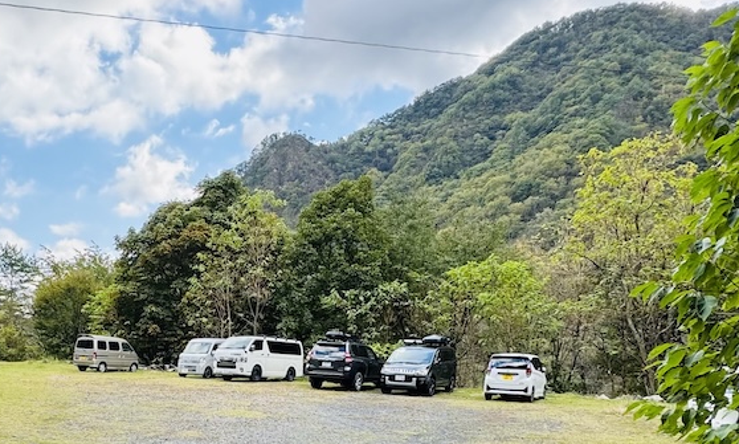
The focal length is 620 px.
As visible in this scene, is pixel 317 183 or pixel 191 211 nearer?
pixel 191 211

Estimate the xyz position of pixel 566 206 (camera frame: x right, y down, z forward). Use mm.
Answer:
(7499, -442, 28025)

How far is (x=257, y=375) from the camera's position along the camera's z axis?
1802 centimetres

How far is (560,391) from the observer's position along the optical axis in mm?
21250

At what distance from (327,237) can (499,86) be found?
28180 mm

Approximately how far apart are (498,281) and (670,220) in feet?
16.5

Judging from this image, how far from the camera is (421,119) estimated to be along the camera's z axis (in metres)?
50.0

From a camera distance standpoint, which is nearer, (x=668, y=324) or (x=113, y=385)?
(x=113, y=385)

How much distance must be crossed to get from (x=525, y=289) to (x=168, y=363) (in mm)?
14974

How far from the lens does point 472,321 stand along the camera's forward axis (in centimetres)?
2146

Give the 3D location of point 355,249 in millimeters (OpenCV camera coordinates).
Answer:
(-710, 1078, 23274)

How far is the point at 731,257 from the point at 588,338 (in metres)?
19.7

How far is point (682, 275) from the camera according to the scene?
3869mm

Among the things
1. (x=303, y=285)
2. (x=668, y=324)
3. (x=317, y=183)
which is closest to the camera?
(x=668, y=324)

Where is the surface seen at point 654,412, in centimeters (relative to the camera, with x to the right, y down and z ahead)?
(165, 117, 412)

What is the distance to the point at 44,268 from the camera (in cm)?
3217

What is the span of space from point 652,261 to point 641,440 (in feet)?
30.5

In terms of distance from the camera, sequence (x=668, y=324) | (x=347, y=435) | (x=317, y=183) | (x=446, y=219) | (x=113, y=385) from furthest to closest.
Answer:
(x=317, y=183)
(x=446, y=219)
(x=668, y=324)
(x=113, y=385)
(x=347, y=435)

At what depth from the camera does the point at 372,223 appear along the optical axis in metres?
23.8

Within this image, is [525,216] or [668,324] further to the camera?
[525,216]

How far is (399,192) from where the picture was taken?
36116 mm

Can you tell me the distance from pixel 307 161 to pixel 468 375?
30.4 metres

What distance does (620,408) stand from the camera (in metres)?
14.1
